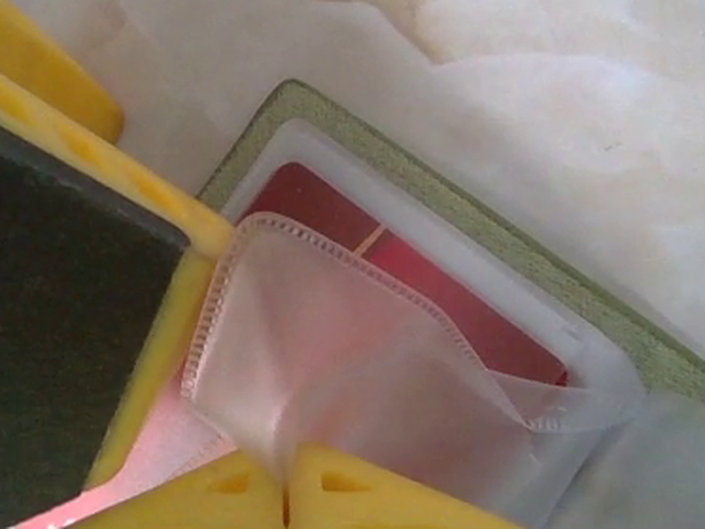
[request] Next, the distance between the spot at pixel <524, 142> and the spot at pixel <206, 182>. Report lengths in millimetres. Reply in plain English.
[reply] Looks like 56 mm.
[request] Next, the distance between the spot at pixel <324, 320> and the spot at pixel <297, 528>. Report lengths in millimetres. Reply in plain English.
[reply] Looks like 39 mm.
[request] Next, the distance between the spot at pixel <110, 310> and the spot at pixel <452, 55>. Report lengths in millimetres. Reply in plain English.
[reply] Looks like 77 mm.
